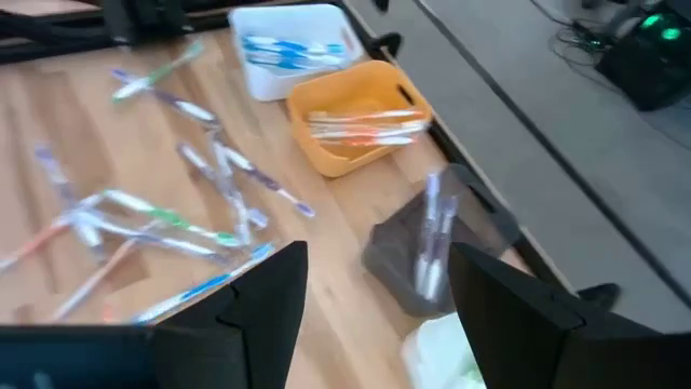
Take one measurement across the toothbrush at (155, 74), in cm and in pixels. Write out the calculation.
Physical span ≈ 18.1 cm
Edges: (113, 101), (202, 44)
Span in the image = sqrt((202 - 113)^2 + (101 - 44)^2) = 106 px
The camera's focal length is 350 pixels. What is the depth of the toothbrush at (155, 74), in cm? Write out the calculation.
Depth = focal length * physical span / span in the image = 350 * 18.1 / 106 = 59.8 cm
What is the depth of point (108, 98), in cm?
53.3
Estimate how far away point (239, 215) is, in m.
0.482
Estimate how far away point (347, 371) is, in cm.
42.4
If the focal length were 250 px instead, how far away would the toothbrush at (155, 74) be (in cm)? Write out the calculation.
Depth = focal length * physical span / span in the image = 250 * 18.1 / 106 = 42.7 cm
